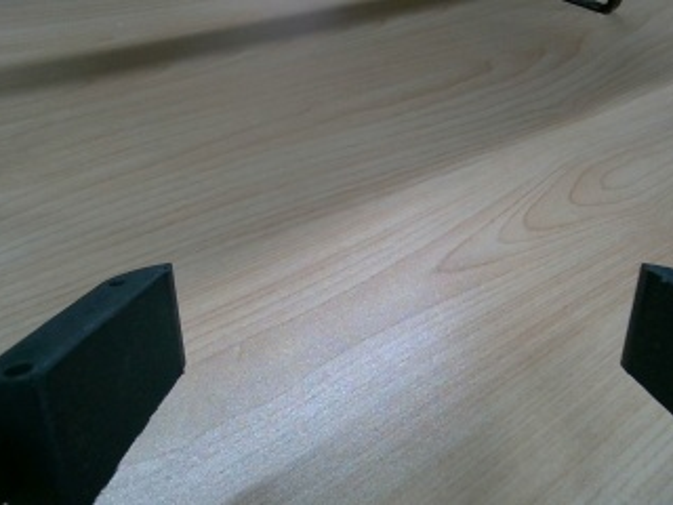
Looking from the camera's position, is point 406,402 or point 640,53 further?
point 640,53

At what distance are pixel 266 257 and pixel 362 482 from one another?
0.227 feet

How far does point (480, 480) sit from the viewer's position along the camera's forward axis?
9.0 cm

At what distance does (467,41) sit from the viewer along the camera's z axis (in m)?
0.263

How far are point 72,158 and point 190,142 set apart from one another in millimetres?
42

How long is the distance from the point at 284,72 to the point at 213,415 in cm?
17.8

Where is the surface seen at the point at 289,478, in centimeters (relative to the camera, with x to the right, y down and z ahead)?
(-0.9, 4.5, 9.1)

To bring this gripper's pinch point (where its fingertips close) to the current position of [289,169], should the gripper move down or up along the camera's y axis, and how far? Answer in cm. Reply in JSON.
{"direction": "up", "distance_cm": 3.7}

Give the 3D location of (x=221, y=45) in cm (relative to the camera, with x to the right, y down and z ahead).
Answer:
(-6.2, -11.3, 25.0)

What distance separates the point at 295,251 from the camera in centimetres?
13.9

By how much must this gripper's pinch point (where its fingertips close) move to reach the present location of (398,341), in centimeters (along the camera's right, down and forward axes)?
(0.1, 1.6, 0.3)

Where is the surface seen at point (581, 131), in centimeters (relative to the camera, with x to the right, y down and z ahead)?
(10.7, -5.3, 19.4)

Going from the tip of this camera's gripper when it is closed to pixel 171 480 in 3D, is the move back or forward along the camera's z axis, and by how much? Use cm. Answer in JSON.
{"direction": "back", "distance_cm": 2.2}

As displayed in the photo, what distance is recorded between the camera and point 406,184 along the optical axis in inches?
6.48

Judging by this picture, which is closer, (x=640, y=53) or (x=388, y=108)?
(x=388, y=108)

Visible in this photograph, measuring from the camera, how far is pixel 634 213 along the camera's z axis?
0.154 meters

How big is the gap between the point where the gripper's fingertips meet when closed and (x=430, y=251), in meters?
0.031

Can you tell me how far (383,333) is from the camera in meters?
0.117

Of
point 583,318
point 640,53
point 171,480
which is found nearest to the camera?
point 171,480

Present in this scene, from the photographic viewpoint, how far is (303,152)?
17.8cm

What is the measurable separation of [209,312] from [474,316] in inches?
2.77

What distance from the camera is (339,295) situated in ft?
0.413

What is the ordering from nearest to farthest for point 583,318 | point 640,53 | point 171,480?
point 171,480, point 583,318, point 640,53

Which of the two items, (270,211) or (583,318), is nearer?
(583,318)

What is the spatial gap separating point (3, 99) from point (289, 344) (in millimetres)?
180

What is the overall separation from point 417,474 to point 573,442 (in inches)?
1.38

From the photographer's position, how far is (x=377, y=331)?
117mm
